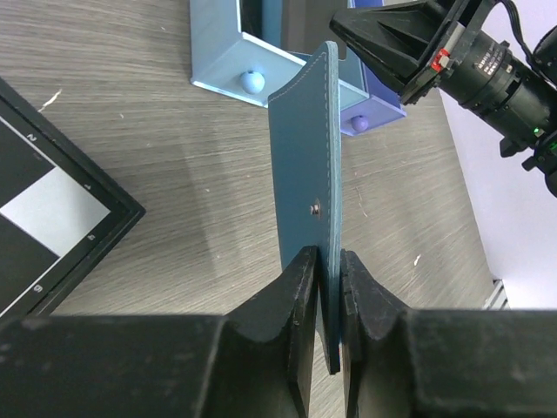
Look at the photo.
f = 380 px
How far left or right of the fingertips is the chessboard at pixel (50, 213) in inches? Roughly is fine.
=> 6in left
